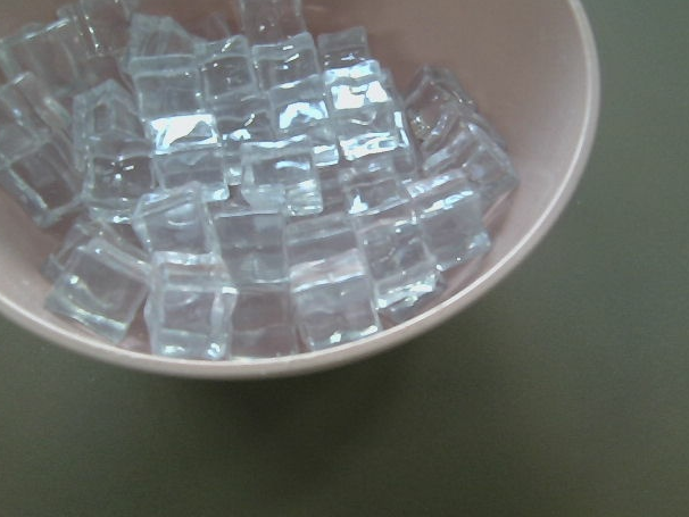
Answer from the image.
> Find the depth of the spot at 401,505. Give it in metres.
0.19
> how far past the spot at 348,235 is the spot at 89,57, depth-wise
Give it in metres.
0.03
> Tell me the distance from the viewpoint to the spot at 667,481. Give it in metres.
0.19
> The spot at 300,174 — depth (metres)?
0.19
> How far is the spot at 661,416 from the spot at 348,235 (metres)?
0.14
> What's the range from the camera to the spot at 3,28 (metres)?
0.19
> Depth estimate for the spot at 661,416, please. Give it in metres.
0.20
